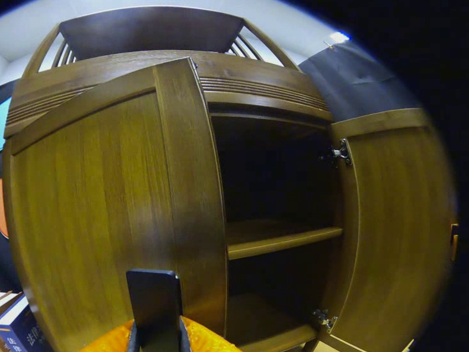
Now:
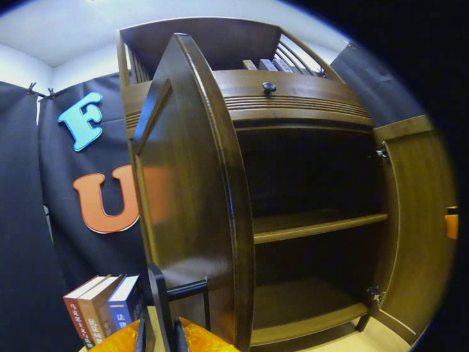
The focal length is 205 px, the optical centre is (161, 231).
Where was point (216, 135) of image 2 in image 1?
moved
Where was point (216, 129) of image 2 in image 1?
moved
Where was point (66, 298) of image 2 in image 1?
out of view
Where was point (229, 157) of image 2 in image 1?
moved
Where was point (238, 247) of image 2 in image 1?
moved
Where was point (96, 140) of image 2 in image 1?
hidden
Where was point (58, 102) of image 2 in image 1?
out of view
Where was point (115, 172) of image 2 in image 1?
hidden
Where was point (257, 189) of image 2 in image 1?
hidden
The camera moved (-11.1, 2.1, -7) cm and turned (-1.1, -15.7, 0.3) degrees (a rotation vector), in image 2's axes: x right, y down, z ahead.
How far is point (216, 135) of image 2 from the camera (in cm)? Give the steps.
Same point in image 1: it moved, so can't triangulate
Depth by eye ≈ 9.9 cm
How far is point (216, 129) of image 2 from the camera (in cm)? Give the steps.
Same point in image 1: it moved, so can't triangulate
Depth by eye ≈ 9.8 cm
